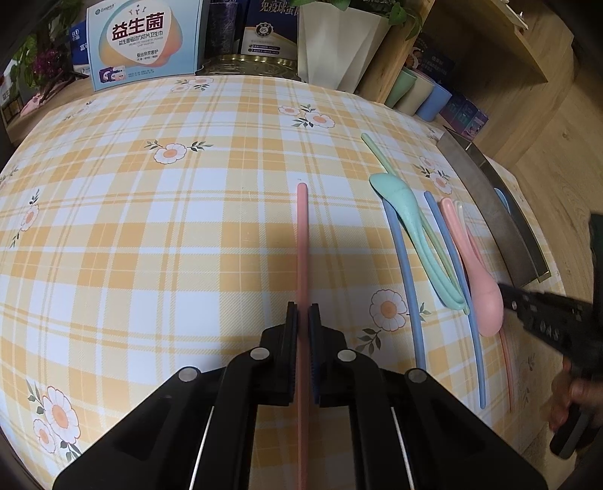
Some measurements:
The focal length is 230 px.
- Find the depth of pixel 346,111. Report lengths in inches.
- 11 in
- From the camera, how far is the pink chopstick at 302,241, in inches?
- 6 in
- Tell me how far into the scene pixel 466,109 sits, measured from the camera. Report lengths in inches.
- 18 in
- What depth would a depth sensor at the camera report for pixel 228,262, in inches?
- 5 in
